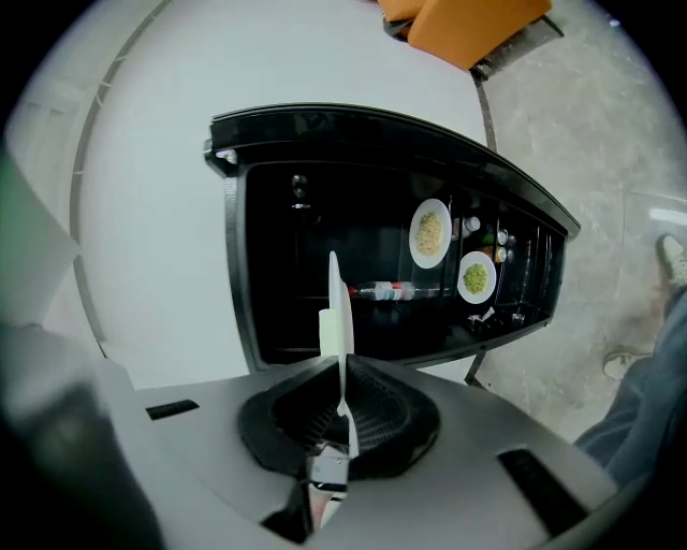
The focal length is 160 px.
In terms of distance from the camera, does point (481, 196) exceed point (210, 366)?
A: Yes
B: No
B
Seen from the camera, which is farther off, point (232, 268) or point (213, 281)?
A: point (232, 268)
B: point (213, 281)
B
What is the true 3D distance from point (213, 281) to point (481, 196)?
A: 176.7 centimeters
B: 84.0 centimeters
B
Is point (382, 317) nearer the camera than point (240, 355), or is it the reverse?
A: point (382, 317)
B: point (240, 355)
A
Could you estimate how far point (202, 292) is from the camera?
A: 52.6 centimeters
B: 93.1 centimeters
A
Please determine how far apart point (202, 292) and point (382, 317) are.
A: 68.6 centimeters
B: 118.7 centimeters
A
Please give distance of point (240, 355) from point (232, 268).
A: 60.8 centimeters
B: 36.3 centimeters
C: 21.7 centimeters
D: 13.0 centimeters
A
